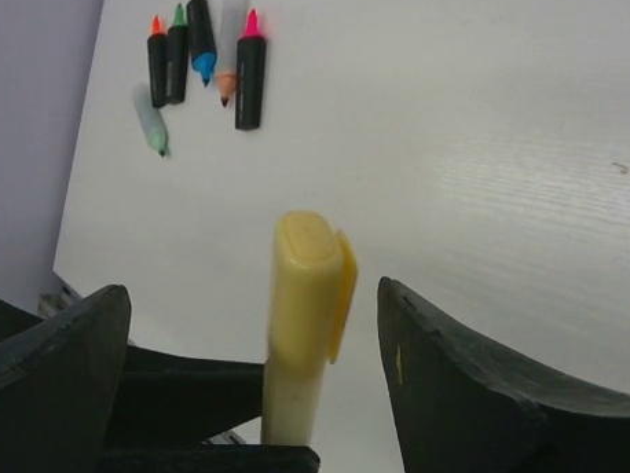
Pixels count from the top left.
- What is the Euclidean distance from the gripper fingertips to the yellow pen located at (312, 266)? Use centimetres. Tell me briefly.
- My estimate: 3.2 centimetres.
